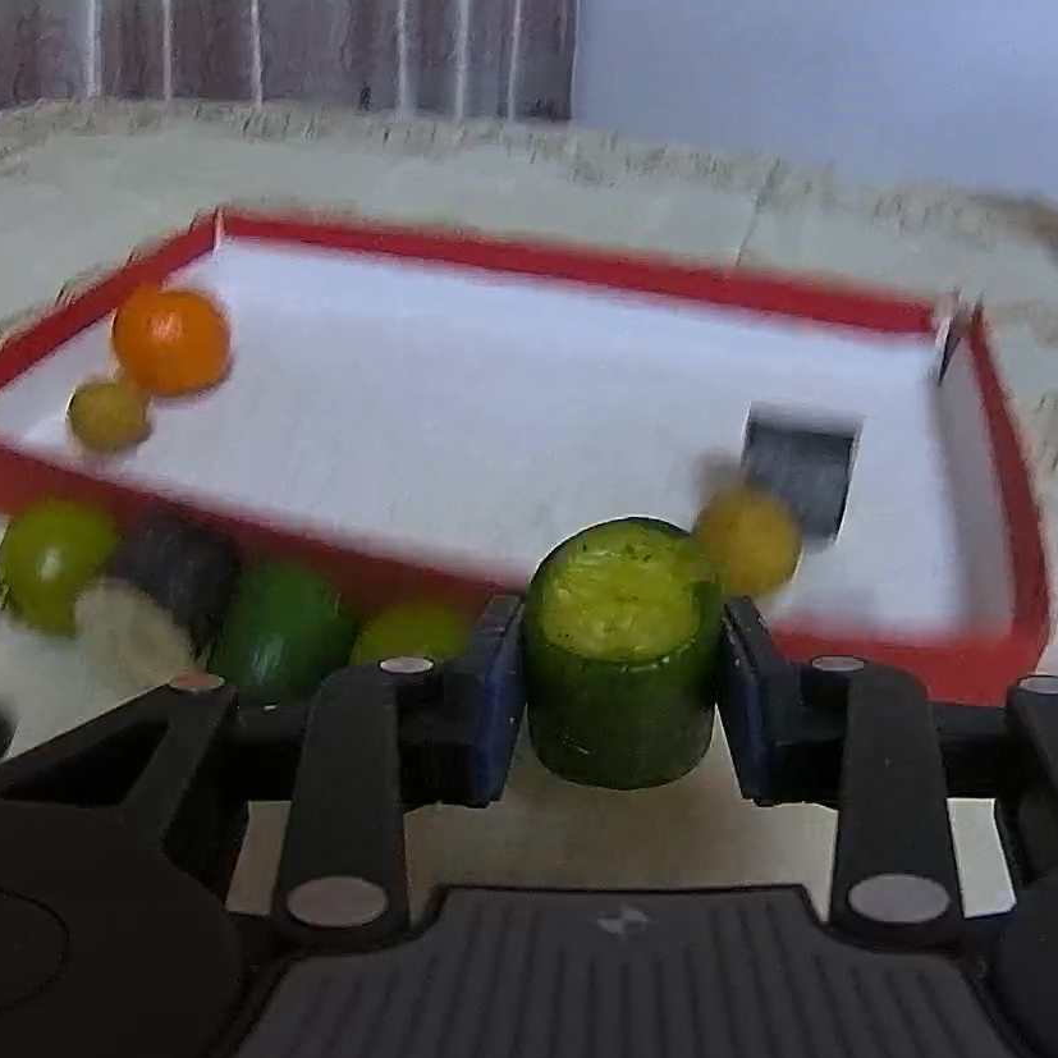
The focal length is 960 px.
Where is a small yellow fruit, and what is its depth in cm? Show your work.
Location: (745, 530)
Opposite edges: (722, 490), (779, 588)
Apparent size = sqrt((779 - 722)^2 + (588 - 490)^2) = 113 px
Real size: about 2.9 cm
Depth = focal length * real size / apparent size = 960 * 2.9 / 113 = 24.6 cm
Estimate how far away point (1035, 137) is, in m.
1.031
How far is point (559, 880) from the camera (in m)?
0.170
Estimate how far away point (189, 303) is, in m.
0.301
